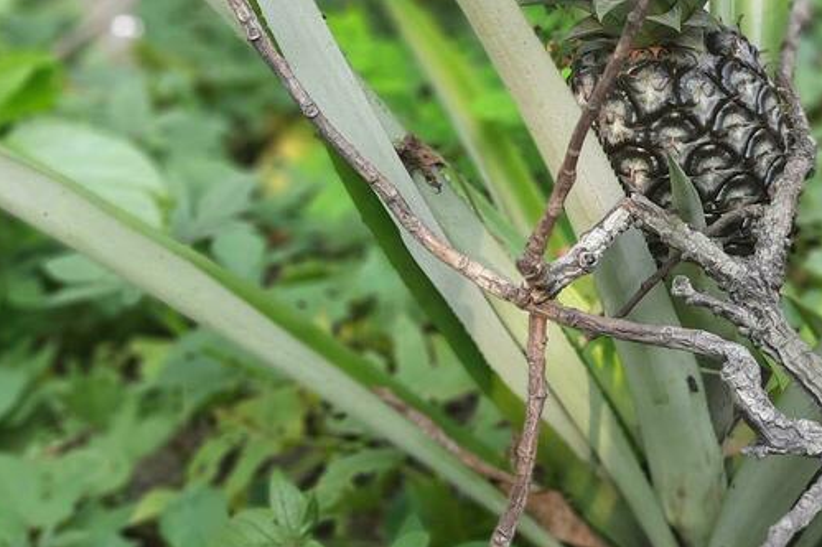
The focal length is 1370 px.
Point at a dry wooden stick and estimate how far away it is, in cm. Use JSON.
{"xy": [597, 101], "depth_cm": 44.6}
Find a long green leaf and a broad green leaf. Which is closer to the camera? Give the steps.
Long green leaf: at (539, 107), depth: about 50.0 cm
Broad green leaf: at (96, 163), depth: about 86.0 cm
Comparison: 50.0 < 86.0
Closer: long green leaf
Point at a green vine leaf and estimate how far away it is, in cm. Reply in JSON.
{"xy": [269, 542], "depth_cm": 52.8}
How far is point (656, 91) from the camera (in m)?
0.525
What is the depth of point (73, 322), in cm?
86.8
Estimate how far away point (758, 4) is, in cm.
62.6
